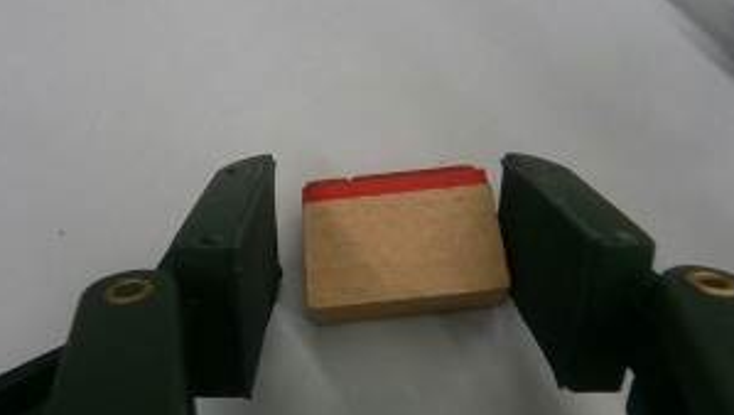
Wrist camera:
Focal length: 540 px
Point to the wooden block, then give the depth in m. (401, 249), 0.086 meters
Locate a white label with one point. Not visible
